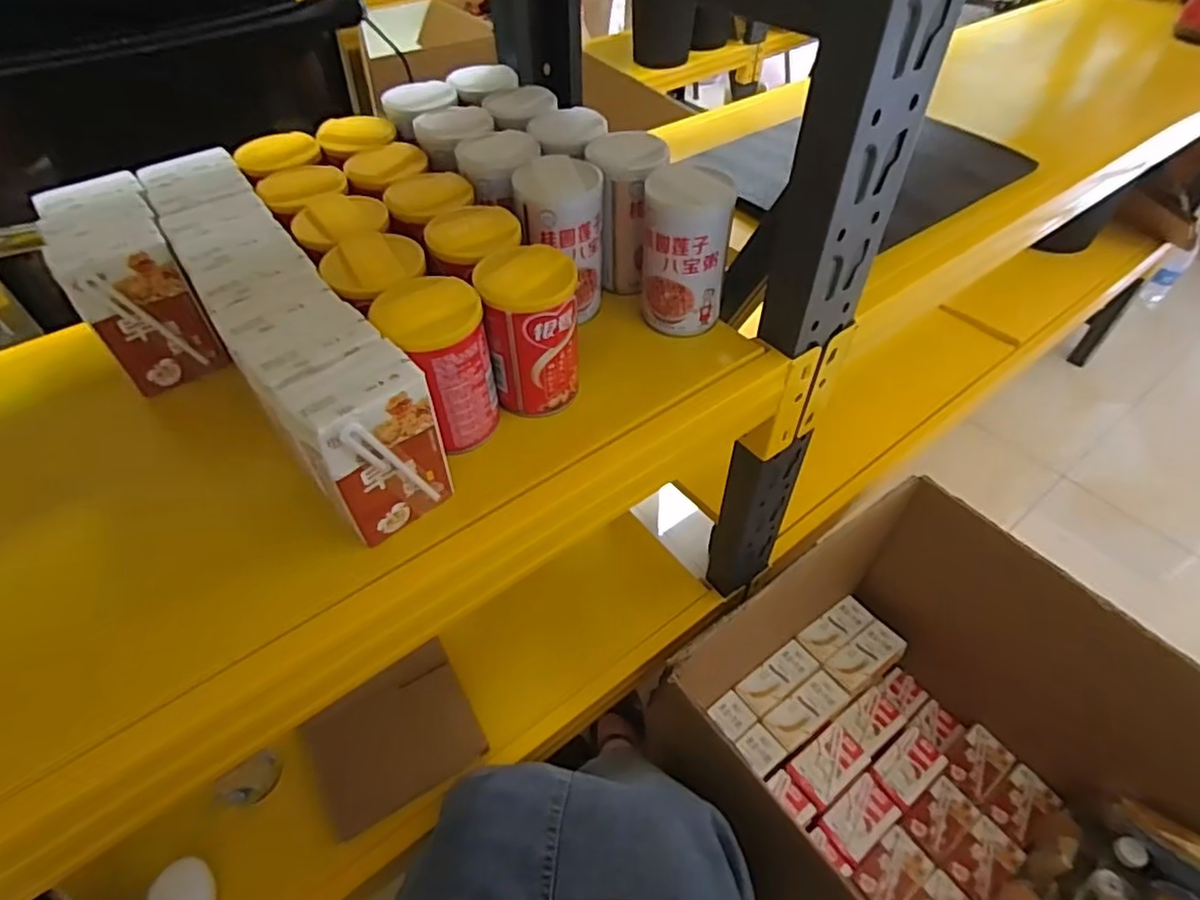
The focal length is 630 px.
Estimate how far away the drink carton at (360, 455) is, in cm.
35.7
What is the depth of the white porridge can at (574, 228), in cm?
49.5
